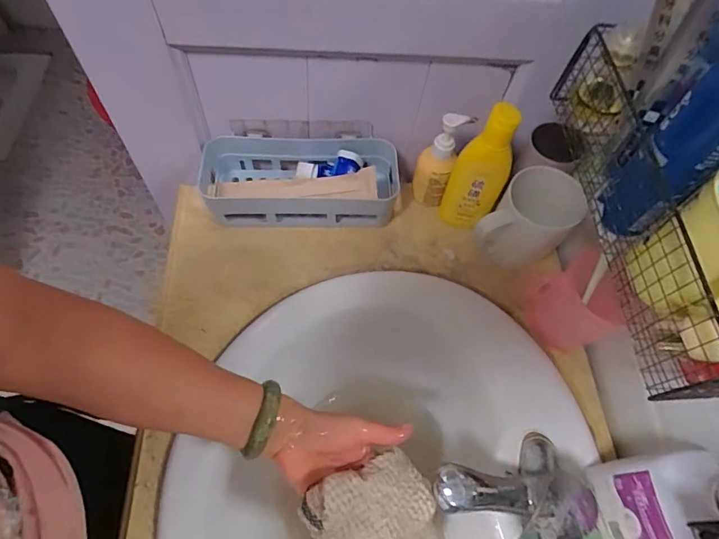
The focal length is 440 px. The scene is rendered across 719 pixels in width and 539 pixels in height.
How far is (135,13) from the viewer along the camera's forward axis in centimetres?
45.1

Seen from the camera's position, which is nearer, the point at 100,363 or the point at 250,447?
the point at 100,363

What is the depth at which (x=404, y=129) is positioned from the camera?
0.58 metres

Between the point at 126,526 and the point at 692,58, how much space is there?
0.60 m

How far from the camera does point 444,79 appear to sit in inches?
20.16

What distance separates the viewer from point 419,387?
1.871 ft

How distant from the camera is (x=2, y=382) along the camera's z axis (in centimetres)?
27.6

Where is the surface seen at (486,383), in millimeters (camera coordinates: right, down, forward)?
(156, 140, 539)

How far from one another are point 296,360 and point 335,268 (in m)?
0.12

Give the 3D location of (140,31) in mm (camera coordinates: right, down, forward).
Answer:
(-237, -258, 477)

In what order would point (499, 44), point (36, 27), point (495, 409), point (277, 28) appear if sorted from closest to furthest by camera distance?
1. point (277, 28)
2. point (499, 44)
3. point (495, 409)
4. point (36, 27)

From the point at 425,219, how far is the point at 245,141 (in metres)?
0.26

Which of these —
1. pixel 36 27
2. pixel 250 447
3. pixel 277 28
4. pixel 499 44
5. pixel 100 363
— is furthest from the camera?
pixel 36 27

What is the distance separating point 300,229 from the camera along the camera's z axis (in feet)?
1.91

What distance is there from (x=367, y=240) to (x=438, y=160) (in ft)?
0.45

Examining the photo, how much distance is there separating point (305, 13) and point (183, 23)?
0.12m

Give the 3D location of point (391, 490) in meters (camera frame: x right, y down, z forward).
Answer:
(0.028, 0.193, 0.384)

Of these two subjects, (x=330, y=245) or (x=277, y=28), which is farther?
(x=330, y=245)

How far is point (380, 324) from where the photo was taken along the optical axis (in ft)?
1.75

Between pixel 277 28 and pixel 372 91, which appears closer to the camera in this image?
pixel 277 28

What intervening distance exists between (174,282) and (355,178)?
25.6cm

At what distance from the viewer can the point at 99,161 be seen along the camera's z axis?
1311 mm

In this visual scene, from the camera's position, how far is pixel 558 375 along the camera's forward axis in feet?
1.66
